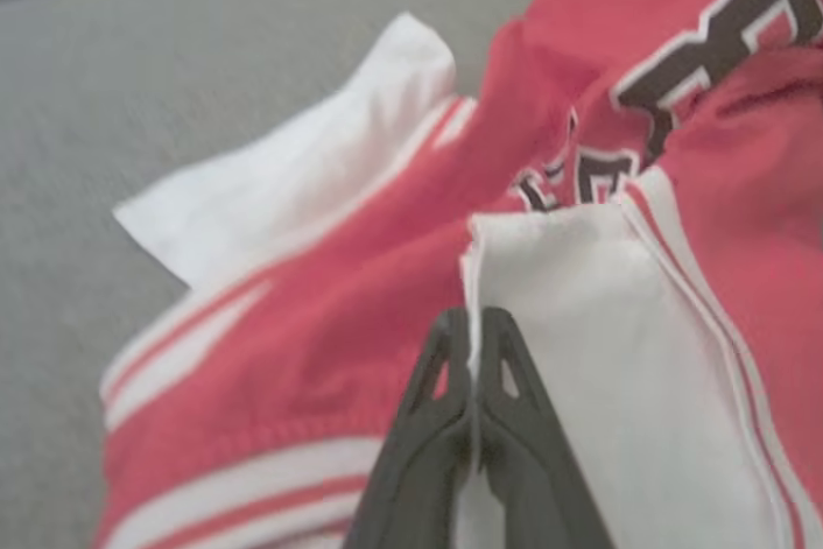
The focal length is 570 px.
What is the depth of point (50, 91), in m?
0.208
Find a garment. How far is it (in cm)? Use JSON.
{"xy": [449, 194], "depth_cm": 15.9}
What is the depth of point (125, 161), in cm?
18.8
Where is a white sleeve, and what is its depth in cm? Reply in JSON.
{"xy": [246, 205], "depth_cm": 17.6}
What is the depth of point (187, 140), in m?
0.199
